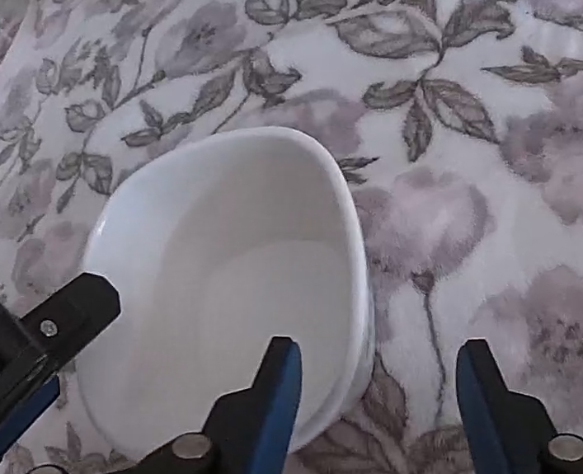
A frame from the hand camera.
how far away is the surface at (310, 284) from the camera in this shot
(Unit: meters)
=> 0.206 meters
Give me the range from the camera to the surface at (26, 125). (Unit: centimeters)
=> 36.1 centimeters
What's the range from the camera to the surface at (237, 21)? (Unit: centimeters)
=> 29.2 centimeters
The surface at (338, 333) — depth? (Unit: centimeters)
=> 19.4 centimeters
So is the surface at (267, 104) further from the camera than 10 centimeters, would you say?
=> yes
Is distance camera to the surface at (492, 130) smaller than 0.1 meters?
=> no
